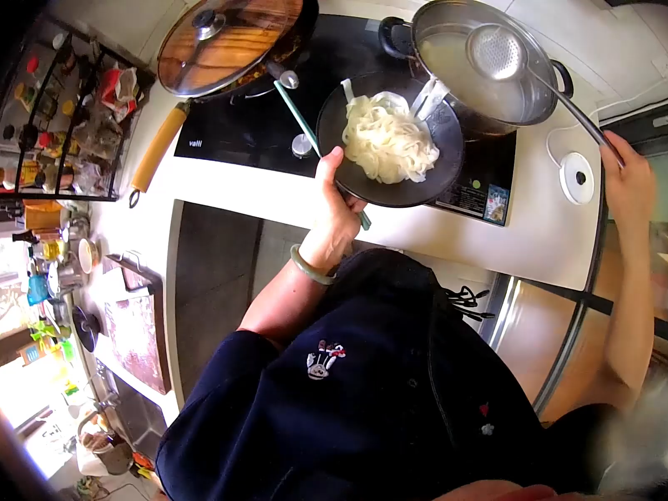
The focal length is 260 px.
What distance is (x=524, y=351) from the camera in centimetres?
112.5

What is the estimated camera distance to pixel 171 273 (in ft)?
1.97

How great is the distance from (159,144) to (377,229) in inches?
17.14

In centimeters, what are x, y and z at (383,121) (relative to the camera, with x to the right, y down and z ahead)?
(6.3, -17.1, 30.7)

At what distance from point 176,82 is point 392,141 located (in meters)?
0.39

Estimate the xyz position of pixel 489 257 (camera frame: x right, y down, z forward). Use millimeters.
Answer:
(334, 17, 484)

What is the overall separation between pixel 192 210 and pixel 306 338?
0.59m

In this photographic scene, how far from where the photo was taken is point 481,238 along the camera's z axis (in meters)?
0.48

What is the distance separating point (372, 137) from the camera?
31.0cm

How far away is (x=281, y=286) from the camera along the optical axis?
32.6 centimetres

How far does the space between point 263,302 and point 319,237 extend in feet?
0.39

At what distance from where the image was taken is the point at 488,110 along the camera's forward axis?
0.36 meters

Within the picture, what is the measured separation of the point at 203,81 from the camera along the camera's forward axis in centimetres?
32.2

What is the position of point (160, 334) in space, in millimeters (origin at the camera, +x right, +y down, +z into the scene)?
(-496, 237, 579)

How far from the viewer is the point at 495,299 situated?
120.5 cm

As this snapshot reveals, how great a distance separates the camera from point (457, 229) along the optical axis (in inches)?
19.07
